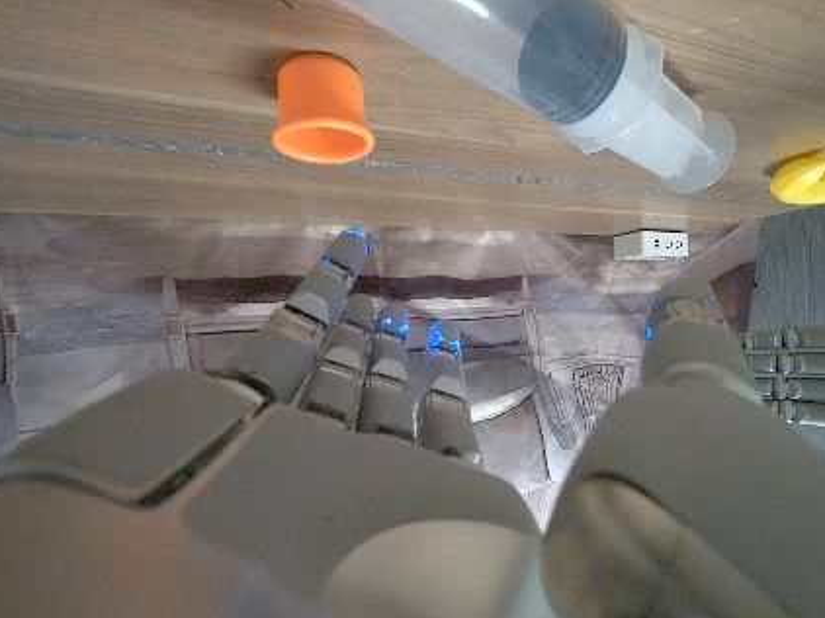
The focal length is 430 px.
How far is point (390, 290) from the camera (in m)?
0.695
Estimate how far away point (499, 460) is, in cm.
75.6
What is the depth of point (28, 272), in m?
0.526
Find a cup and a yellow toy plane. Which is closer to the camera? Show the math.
Cup: at (321, 110), depth ≈ 23.3 cm
Yellow toy plane: at (818, 171), depth ≈ 45.9 cm
Compare the depths: 23.3 < 45.9
Answer: cup
